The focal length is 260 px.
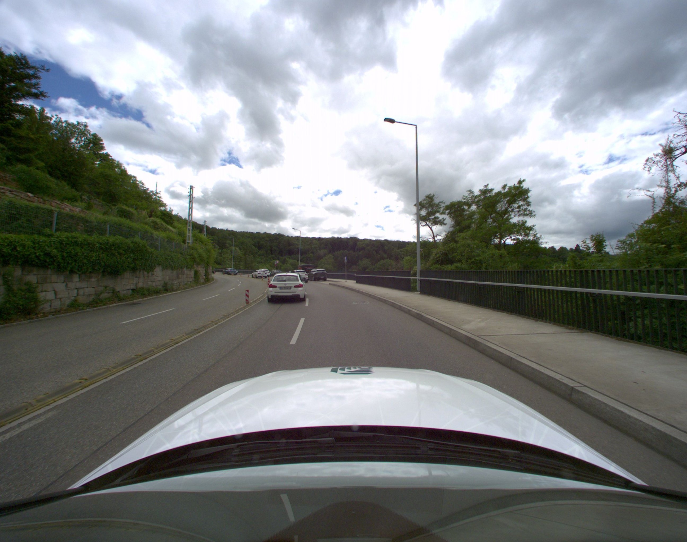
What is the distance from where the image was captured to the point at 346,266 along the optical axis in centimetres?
3123

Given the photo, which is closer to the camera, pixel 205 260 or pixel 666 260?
pixel 666 260

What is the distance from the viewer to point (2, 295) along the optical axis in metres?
7.97

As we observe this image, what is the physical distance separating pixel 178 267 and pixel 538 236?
24314 millimetres

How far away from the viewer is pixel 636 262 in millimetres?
6625

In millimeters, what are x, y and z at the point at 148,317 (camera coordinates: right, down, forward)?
(-7093, 1694, 9108)

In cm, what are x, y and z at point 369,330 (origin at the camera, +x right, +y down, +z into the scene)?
(55, 155, 657)

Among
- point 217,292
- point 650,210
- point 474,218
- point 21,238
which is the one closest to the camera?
point 650,210

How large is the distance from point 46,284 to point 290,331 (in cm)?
978

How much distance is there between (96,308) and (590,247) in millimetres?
19162

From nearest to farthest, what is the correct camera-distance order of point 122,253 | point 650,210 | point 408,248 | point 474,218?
point 650,210 → point 122,253 → point 474,218 → point 408,248

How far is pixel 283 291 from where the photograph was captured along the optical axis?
38.2ft

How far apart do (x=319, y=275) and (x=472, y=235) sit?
22.9 m

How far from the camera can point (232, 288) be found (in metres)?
21.5

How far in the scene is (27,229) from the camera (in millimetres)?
9111

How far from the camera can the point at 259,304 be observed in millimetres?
12034

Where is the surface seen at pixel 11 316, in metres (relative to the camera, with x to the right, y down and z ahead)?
(-10.58, 1.47, 8.07)

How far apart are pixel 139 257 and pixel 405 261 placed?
24853mm

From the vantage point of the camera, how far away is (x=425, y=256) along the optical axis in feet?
83.4

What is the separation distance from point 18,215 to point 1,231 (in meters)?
0.79

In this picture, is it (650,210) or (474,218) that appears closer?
(650,210)

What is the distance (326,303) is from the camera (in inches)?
480
